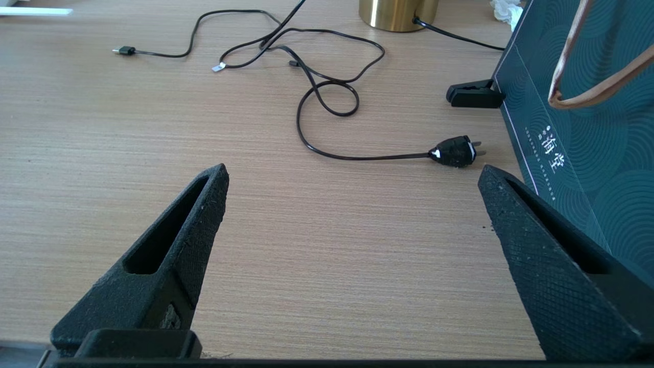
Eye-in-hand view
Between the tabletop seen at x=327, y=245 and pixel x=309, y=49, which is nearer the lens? I'd say the tabletop seen at x=327, y=245.
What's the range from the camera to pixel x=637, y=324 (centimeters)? Maybe 6.2 cm.
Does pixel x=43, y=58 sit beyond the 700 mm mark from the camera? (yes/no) No.
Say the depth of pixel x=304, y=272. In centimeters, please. Depth: 27.9 cm.
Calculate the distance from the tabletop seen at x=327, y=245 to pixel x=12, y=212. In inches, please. 11.9 in or so.
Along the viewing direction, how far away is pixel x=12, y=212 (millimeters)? I'd estimate 310 mm.
